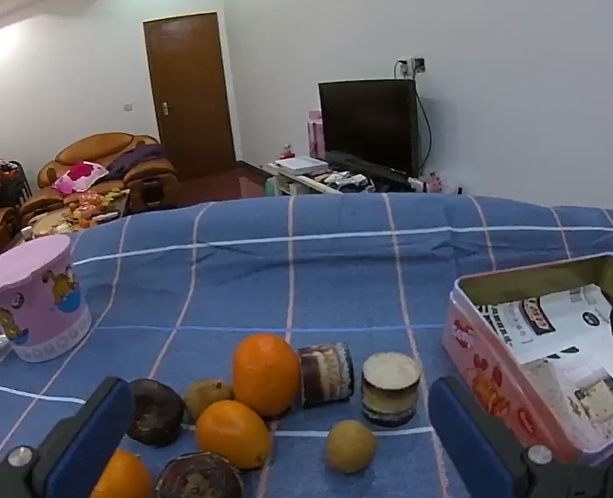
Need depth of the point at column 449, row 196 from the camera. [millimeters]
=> 326
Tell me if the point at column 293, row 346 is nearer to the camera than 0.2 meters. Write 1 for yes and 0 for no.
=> 0
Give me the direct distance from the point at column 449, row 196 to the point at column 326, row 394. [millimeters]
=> 234
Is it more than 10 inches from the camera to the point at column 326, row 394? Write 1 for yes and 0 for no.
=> 0
